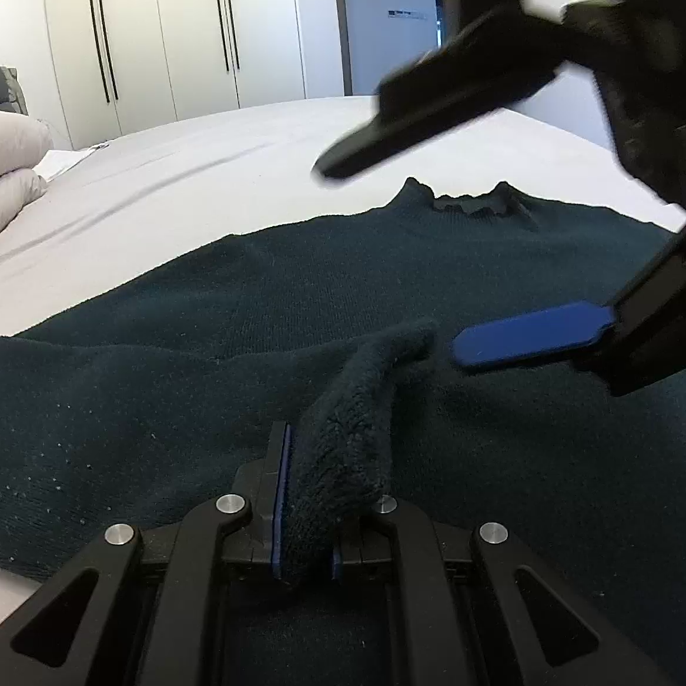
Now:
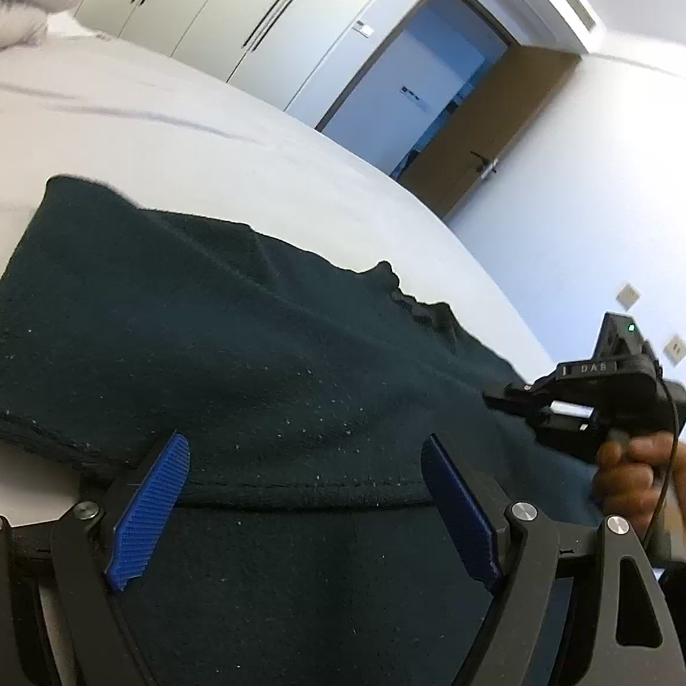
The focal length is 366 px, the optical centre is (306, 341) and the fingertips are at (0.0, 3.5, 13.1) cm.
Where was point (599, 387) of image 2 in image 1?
[662, 171]
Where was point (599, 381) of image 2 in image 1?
[655, 166]
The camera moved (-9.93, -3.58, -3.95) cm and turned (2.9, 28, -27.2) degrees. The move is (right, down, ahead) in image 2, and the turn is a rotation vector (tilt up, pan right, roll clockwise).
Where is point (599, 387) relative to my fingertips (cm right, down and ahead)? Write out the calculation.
Same point in image 1: (662, 171)
Lens distortion: too large to triangulate
Depth ~ 21.1 cm
Right of the camera ~ 22.3 cm
Down from the camera ~ 3.5 cm
Offset = (right, down, depth) - fingertips = (22.3, 3.5, 21.1) - (0.0, 3.5, 13.1) = (22.3, 0.0, 8.0) cm
Between the fingers? no
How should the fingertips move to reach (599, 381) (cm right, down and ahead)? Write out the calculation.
Same point in image 1: (655, 166)
Lens distortion: too large to triangulate
Depth ~ 20.8 cm
Right of the camera ~ 22.0 cm
Down from the camera ~ 3.0 cm
Offset = (right, down, depth) - fingertips = (22.0, 3.0, 20.8) - (0.0, 3.5, 13.1) = (22.0, -0.5, 7.7) cm
Between the fingers? no
